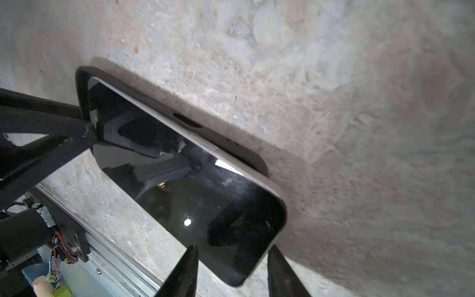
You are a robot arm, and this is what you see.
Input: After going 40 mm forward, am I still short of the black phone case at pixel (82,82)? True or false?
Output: True.
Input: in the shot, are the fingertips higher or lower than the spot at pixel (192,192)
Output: Lower.
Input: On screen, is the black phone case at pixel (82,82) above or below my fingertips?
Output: Above.
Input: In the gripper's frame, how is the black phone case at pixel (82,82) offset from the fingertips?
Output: Left by 98 mm; up by 81 mm; forward by 64 mm.
